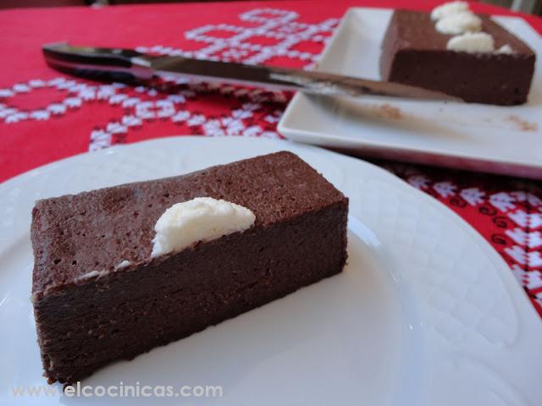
Query: Would the spot at [20, 198] be farther from the viewpoint than the knife?
Result: no
Query: Find the distance between the dark knife handle @ [98, 61] and the knife @ [218, 73]. [centimetres]
Result: 10.3 centimeters
Query: Say which is more distant from the camera: the spot at [269, 248] or the dark knife handle.
Result: the dark knife handle
Query: Is the spot at [385, 93] further away from the camera than the spot at [96, 239]?
Result: yes
Query: What distance is there between the spot at [20, 198] and the spot at [96, 239] in centimetres?
Result: 8.7 centimeters
